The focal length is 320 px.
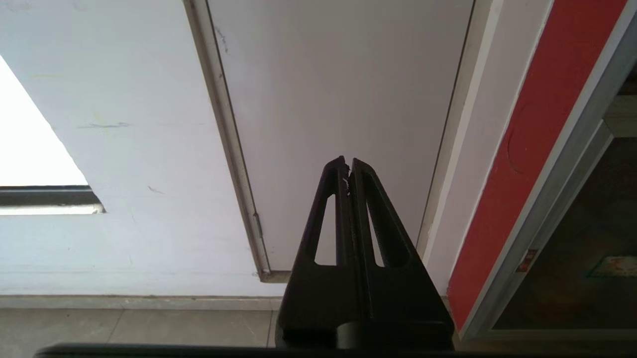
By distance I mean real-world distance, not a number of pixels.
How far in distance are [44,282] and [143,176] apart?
0.797 m

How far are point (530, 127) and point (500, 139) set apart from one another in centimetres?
11.0

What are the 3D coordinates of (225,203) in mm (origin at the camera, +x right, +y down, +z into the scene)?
(-277, 62, 913)

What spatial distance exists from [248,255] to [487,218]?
720 mm

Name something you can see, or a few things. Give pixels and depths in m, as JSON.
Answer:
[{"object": "white panel door", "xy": [338, 100], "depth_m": 0.734}]

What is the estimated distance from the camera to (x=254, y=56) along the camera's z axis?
2.211 feet

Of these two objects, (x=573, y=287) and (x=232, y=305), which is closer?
(x=573, y=287)

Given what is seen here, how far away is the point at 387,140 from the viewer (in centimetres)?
80.0

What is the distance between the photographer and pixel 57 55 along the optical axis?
25.78 inches

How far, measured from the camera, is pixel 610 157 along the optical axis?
0.560 metres

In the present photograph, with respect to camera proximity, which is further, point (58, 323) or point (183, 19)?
point (58, 323)

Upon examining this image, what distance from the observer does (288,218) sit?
98.8cm

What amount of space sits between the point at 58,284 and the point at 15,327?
27.2 cm

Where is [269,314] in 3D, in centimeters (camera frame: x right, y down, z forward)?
(-21.0, 51.4, 124.5)

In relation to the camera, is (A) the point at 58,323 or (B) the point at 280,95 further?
(A) the point at 58,323

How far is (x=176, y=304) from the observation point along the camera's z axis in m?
1.254

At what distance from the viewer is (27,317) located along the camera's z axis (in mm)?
1283

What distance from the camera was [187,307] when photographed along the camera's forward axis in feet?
4.133
